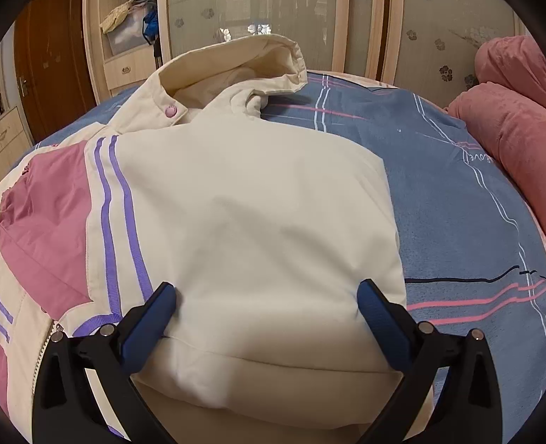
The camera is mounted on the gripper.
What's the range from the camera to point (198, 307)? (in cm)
10.0 cm.
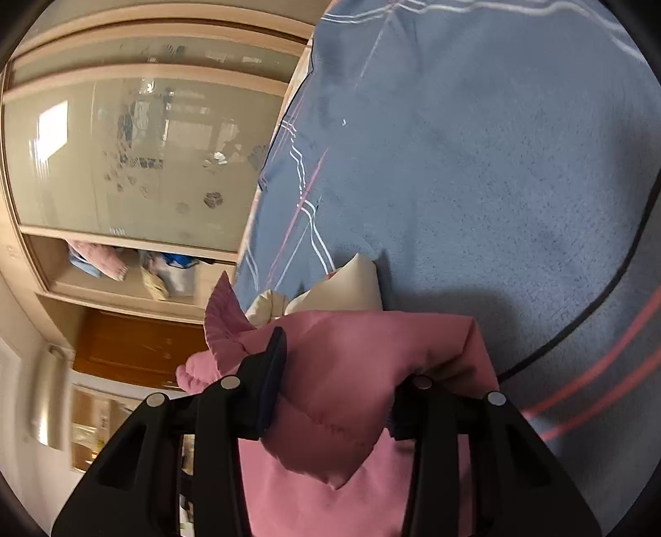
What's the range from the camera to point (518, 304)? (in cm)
8.1 cm.
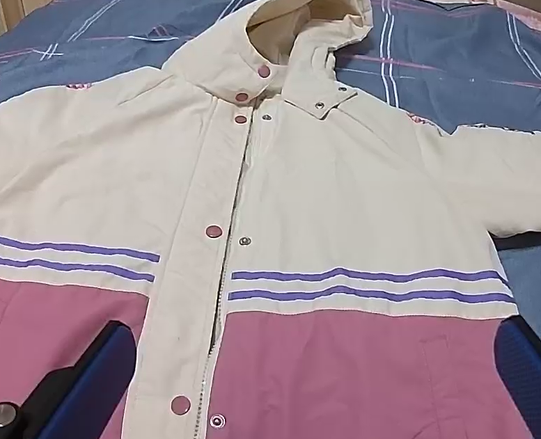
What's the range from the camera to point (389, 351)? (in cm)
29.2 cm.
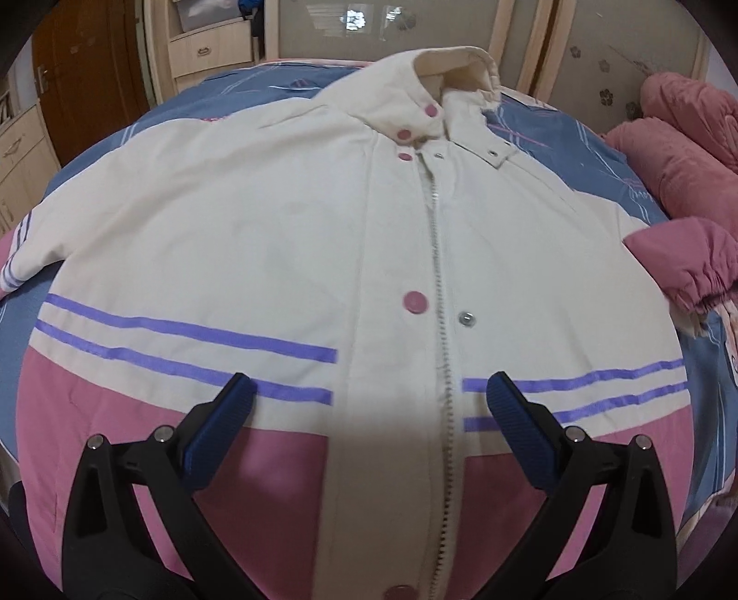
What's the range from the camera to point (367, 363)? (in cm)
13.1 cm.
